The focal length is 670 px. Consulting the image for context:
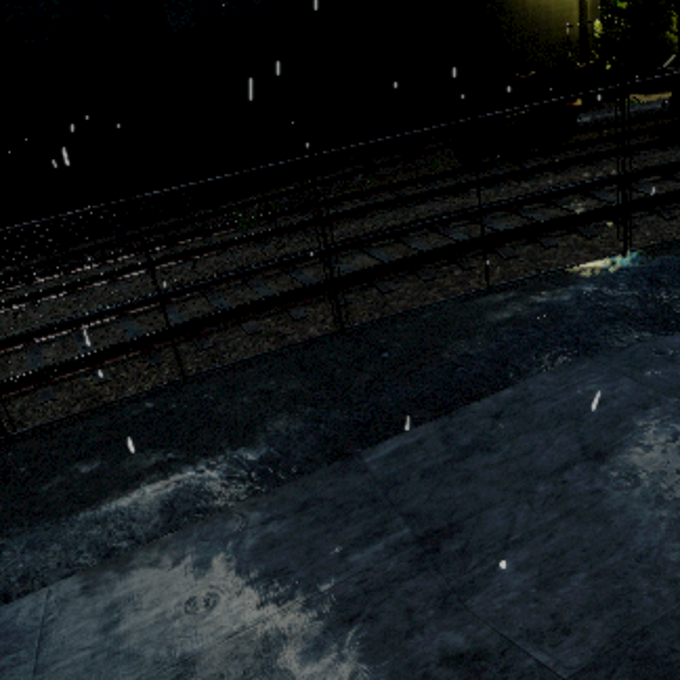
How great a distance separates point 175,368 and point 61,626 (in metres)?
4.35

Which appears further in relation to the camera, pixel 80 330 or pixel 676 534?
pixel 80 330

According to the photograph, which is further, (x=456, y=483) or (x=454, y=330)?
(x=454, y=330)

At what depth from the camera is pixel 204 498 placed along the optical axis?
538 centimetres

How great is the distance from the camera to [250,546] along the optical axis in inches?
170

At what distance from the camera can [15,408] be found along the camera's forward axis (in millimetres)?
7598

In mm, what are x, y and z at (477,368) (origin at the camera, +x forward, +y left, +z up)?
(6722, -1366, -305)

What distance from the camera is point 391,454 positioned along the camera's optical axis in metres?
5.07

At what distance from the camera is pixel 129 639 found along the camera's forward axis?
12.2 ft

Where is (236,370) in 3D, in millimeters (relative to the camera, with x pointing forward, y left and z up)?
(7786, 1214, -379)

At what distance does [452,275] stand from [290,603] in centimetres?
635

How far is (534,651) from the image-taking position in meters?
3.14

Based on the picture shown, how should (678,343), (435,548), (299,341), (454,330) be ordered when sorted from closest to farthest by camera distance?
(435,548) < (678,343) < (454,330) < (299,341)

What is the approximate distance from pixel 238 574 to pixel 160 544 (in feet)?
2.46

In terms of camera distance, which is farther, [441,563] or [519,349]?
[519,349]

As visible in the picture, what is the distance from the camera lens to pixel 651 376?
547cm

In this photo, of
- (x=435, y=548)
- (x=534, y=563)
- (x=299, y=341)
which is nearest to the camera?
(x=534, y=563)

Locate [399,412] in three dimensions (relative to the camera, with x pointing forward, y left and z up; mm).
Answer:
(6156, -546, -685)

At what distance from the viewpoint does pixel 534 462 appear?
15.2ft

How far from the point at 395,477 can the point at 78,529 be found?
2.56 m

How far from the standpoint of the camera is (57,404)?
7.58 metres

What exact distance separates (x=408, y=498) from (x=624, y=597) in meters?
1.52

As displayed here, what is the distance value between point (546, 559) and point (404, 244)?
322 inches
